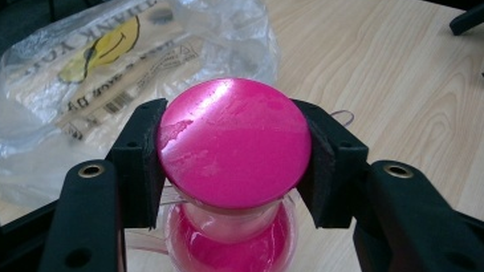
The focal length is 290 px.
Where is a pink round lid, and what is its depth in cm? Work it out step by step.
Pixel: (232, 142)
Edge pixels: (157, 143), (310, 143)
Size in pixels = 310 - 157 = 153 px
Physical size ≈ 4.6 cm
Depth = focal length × physical size / size in pixels = 290 × 4.6 / 153 = 8.7 cm
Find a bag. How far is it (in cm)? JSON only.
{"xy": [59, 133], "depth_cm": 18.5}
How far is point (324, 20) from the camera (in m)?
0.42
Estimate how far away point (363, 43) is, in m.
0.38
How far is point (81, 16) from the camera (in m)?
0.32
